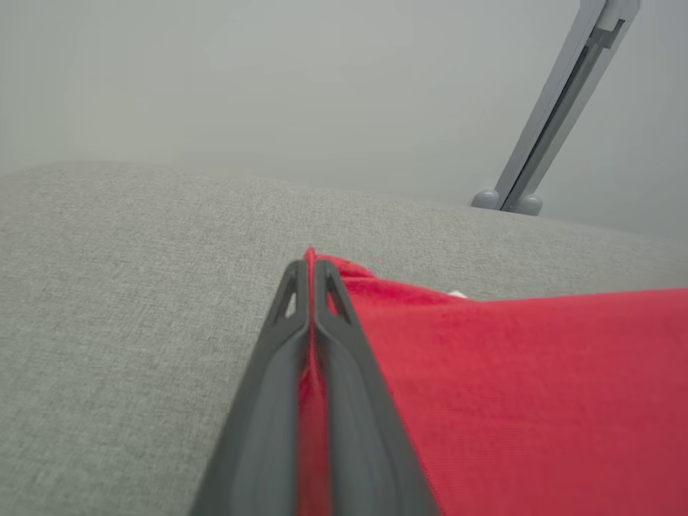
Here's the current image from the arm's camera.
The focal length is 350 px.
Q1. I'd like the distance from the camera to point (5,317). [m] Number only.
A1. 0.158

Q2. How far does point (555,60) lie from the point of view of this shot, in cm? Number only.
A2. 47.3

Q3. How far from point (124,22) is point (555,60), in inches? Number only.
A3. 23.3

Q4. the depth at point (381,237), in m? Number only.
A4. 0.251

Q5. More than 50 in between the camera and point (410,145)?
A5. nope

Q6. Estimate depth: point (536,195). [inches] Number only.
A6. 24.2

